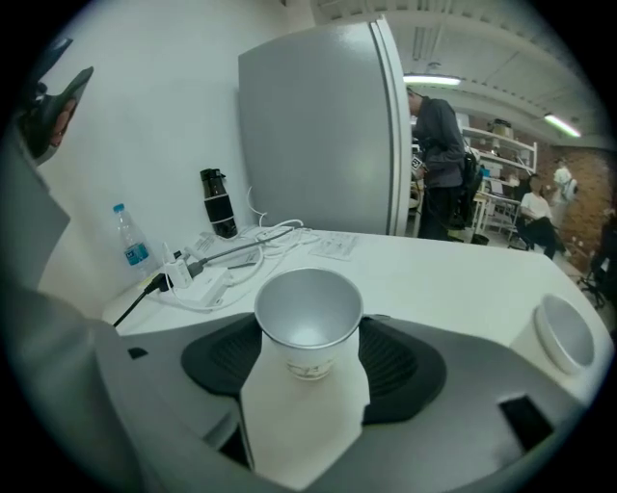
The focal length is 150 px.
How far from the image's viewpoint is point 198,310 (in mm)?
201

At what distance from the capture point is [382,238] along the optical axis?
37.4cm

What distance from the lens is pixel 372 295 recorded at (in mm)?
212

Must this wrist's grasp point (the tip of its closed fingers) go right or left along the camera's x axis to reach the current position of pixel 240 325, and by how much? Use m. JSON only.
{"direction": "left", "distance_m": 0.031}

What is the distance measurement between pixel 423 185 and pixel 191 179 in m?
1.334

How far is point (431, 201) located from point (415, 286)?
0.998 metres

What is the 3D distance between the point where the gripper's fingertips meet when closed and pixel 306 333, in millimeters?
27

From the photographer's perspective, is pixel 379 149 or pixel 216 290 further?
pixel 379 149

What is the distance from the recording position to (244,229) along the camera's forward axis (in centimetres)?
58.1

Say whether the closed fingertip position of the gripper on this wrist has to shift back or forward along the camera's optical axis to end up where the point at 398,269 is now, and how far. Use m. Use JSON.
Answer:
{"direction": "forward", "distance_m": 0.152}

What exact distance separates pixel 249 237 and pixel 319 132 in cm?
42.3

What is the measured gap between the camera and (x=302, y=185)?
49.4cm

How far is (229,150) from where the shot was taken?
51.8 centimetres

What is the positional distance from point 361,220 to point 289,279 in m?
0.436

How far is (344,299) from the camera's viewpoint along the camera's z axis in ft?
0.344

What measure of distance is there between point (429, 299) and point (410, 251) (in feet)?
0.487

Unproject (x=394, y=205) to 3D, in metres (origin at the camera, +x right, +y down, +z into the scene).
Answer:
(0.279, -0.126, 0.421)

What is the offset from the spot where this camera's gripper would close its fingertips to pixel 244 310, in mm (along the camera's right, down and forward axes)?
(-94, 52, 103)

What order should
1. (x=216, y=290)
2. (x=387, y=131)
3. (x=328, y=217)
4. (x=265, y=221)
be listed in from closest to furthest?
1. (x=216, y=290)
2. (x=387, y=131)
3. (x=328, y=217)
4. (x=265, y=221)

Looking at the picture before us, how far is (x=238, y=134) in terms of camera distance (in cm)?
53.1

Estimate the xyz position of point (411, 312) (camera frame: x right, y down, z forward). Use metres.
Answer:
(0.146, 0.097, 0.171)

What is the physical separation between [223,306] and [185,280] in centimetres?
8.8

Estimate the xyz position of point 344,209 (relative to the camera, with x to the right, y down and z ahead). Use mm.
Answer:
(126, -122, 486)

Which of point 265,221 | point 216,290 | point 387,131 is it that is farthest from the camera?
point 265,221

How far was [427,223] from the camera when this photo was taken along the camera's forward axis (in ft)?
3.071

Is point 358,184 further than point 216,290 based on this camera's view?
Yes
